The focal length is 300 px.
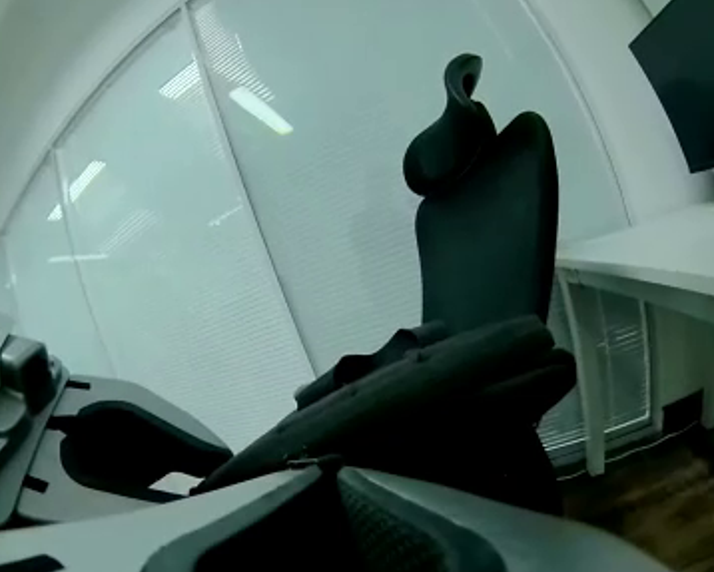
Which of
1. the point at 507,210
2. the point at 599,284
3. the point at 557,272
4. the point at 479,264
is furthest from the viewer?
the point at 557,272

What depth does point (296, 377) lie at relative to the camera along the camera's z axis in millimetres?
1102

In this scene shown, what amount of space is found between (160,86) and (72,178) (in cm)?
79.4

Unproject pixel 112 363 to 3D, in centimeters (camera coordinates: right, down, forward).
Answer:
(-134.3, 40.5, 132.2)

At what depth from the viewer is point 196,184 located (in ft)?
3.65

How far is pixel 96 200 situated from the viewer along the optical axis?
4.086 ft

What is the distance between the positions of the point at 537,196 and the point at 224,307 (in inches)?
43.53

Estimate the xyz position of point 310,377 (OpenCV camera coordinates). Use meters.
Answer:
(-0.174, 0.345, 1.089)

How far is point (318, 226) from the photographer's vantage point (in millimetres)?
1035

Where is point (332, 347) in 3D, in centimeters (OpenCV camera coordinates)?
(-8.9, 22.3, 106.8)

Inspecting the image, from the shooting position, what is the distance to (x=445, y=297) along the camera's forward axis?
61.4 cm

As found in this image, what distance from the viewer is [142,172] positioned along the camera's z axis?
116.7 centimetres

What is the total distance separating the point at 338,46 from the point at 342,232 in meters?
0.69

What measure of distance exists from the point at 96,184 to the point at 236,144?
2.977 ft

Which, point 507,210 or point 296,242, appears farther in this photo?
point 296,242

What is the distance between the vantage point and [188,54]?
1.07m

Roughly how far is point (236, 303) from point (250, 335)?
0.453 ft

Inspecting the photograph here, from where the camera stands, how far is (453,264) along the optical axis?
588 millimetres

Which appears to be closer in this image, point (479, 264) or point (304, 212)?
point (479, 264)

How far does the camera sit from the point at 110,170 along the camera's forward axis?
121.0 cm

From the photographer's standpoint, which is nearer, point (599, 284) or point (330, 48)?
point (599, 284)

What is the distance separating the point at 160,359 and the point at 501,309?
143.7cm

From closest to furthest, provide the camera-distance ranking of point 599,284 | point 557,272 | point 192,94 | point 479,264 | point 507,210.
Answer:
point 507,210
point 479,264
point 599,284
point 557,272
point 192,94
